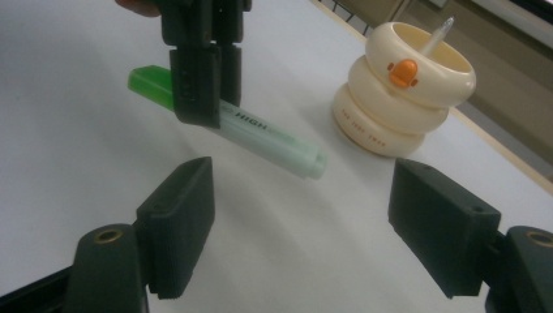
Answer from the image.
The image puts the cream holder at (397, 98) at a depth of 23.9 centimetres.
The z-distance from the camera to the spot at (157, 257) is 6.8 centimetres.
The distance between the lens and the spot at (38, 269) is 13.5 centimetres.
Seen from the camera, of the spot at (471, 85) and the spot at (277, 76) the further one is the spot at (277, 76).
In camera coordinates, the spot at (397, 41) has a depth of 22.8 centimetres.
